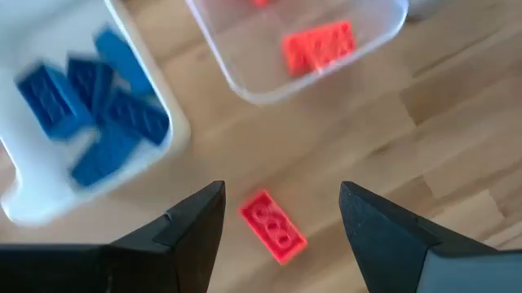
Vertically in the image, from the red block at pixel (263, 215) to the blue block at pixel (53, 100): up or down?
Up
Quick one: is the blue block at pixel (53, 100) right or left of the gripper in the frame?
Left
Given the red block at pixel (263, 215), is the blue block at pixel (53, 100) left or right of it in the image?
Left
